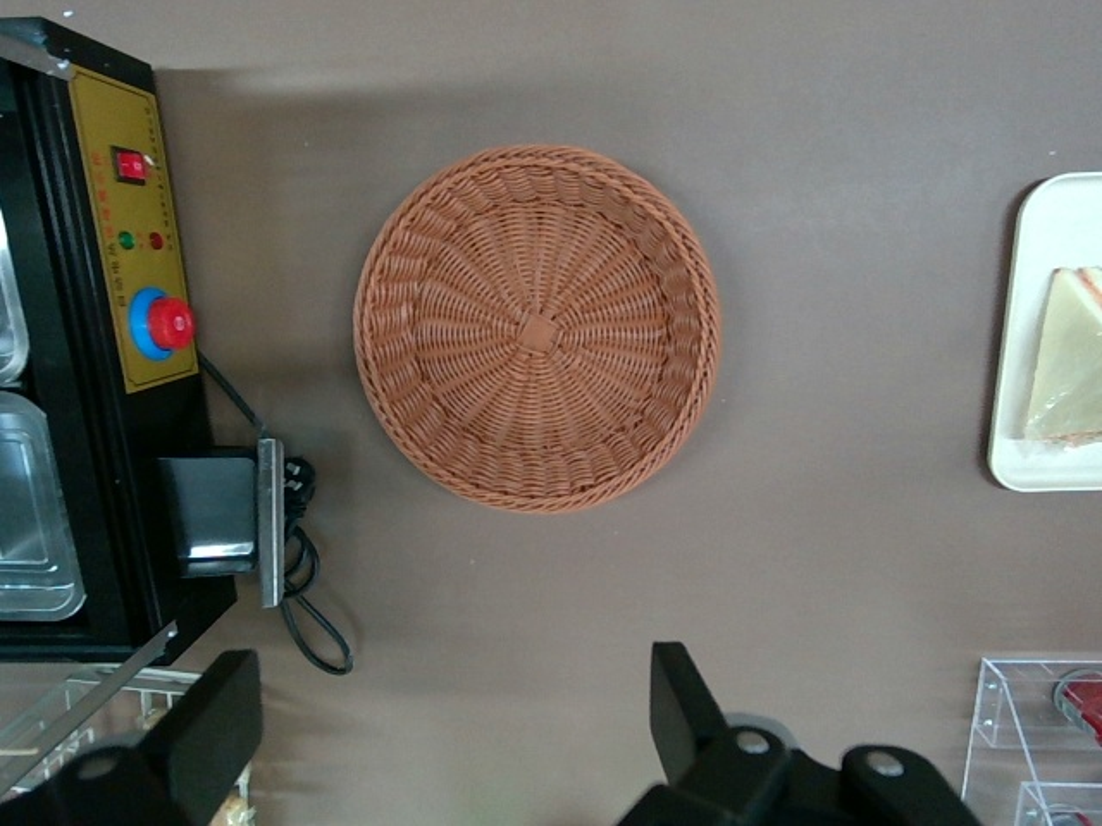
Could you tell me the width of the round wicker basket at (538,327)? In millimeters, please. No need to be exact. 293 mm.
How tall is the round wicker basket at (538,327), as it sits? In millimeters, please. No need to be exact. 58 mm.
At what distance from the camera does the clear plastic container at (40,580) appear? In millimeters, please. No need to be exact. 538 mm.
